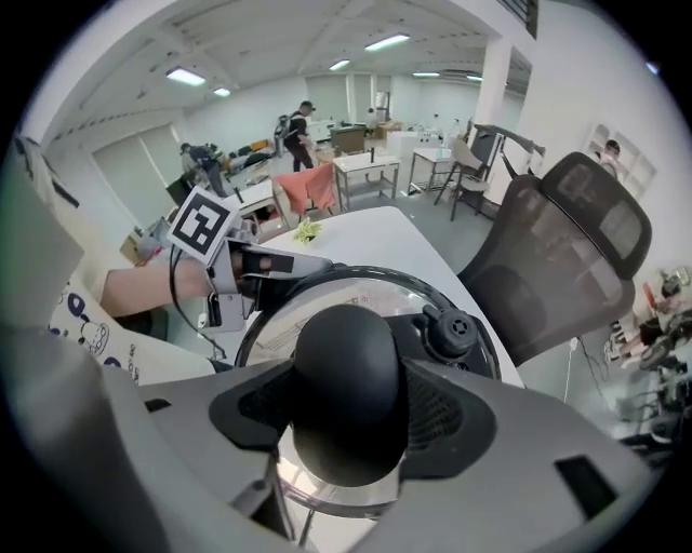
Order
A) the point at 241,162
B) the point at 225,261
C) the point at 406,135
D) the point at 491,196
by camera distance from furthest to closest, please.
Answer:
the point at 241,162
the point at 406,135
the point at 491,196
the point at 225,261

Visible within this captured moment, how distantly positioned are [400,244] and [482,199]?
2.049m

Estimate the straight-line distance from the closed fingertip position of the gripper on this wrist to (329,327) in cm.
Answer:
2.7

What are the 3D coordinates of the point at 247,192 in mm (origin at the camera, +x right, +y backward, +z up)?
(-1099, -1447, 920)

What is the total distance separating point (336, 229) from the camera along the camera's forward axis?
1.822 ft

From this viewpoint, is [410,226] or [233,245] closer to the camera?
[233,245]

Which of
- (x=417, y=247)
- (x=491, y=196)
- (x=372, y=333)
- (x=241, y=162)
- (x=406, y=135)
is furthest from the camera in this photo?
(x=241, y=162)

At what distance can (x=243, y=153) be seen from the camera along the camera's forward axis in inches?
174.25

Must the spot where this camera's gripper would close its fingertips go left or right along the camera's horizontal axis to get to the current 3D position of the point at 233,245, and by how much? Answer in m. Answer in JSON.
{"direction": "left", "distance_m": 0.109}

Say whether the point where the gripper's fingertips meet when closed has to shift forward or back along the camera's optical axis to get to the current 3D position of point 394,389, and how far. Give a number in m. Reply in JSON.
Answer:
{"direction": "back", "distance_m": 0.026}

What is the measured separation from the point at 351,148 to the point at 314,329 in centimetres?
502.8

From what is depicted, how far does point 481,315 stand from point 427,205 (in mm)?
1975

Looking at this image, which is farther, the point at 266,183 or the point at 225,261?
the point at 266,183

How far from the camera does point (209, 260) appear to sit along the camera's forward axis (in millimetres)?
126

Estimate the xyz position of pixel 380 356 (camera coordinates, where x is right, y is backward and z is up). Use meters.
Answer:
(0.016, -0.085, -0.043)

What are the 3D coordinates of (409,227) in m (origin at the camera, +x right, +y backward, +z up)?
(0.200, -0.531, 0.179)

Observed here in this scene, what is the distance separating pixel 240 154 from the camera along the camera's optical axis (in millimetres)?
4406

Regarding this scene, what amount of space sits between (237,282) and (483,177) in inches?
95.53

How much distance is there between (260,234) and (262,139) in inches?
215.10

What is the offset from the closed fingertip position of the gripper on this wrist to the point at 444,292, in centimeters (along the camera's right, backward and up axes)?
(25.3, -28.7, 2.0)

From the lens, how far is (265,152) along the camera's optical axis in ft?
14.631

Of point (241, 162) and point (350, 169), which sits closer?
point (350, 169)

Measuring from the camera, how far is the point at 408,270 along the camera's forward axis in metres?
0.442

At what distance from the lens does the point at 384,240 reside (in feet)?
1.674

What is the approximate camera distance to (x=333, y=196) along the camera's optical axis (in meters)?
1.997

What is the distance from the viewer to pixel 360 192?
1.910 m

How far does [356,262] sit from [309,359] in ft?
1.299
